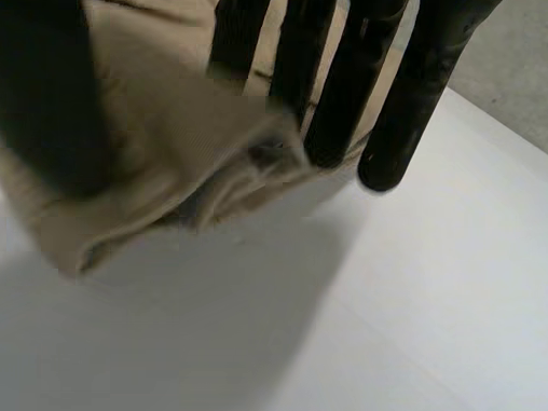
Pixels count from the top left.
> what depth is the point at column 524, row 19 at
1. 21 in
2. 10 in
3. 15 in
1
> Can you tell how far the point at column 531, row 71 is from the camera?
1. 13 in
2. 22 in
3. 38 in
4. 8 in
2
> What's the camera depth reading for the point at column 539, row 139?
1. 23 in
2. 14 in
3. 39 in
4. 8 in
1
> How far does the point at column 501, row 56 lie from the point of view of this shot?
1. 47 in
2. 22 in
2
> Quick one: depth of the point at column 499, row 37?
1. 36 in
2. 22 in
2
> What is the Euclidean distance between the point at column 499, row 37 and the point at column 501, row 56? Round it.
1 in
